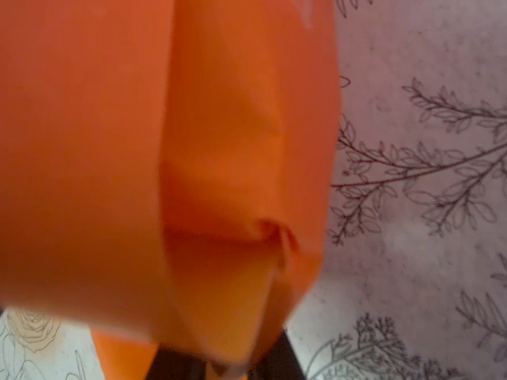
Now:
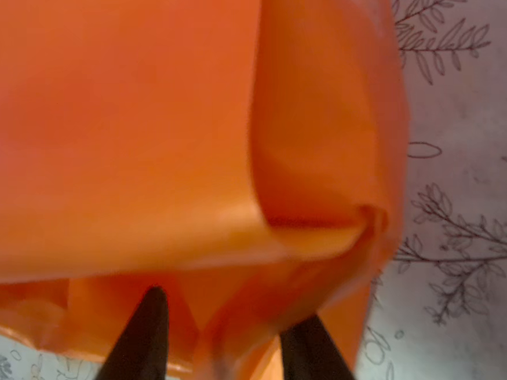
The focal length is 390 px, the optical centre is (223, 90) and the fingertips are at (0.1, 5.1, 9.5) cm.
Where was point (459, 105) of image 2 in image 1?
[368, 38]
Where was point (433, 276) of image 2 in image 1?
[335, 199]
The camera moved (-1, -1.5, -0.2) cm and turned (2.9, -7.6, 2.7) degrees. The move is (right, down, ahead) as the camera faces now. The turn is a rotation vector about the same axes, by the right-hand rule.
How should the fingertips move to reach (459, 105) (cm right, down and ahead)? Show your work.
In image 1: (368, 38)
Lens distortion: small
With the camera's turn undone = (368, 38) rotated by (-2.9, 7.6, -2.7) degrees = (427, 47)
Disparity in y = 47 - 105 = -58 px
Pixels from centre = 47 - 90 = -43 px
Depth = (focal length · move down - pixels from centre · move ahead) / disparity = (390 · (-1.5) - (-43) · (-0.2)) / (-58) = (-585 - 8.6) / (-58) = -593.6 / (-58) = 10.2 cm
Right of the camera = (x - centre x) · depth / focal length = (459 - 223) · 10.2 / 390 = 6.2 cm
Down from the camera = (y - centre y) · depth / focal length = (105 - 90) · 10.2 / 390 = 0.4 cm
Offset = (right, down, depth) - fingertips = (6.2, 0.4, 10.2) - (0.1, 5.1, 9.5) = (6.1, -4.7, 0.7) cm
If I closed now, would that point be between the fingertips? no
